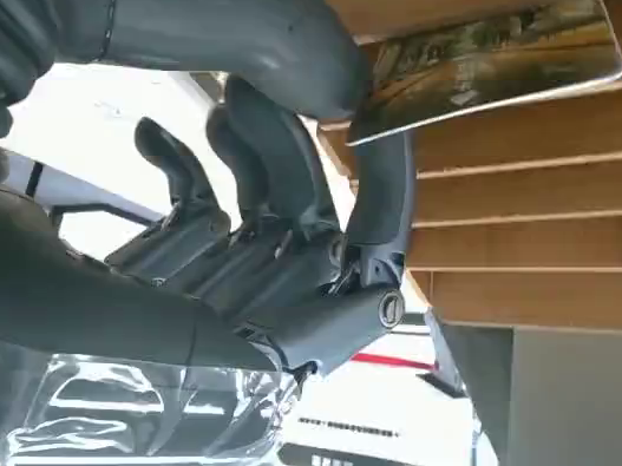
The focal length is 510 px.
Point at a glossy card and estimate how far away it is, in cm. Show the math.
Pixel: (489, 65)
Opposite edges: (370, 92), (614, 33)
Size in pixels = sqrt((614 - 370)**2 + (92 - 33)**2) = 251 px
Actual size ~ 5.3 cm
Distance = focal length * actual size / size in pixels = 510 * 5.3 / 251 = 10.8 cm
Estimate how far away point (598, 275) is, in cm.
19.2
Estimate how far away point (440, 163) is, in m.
0.163
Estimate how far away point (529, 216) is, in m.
0.166
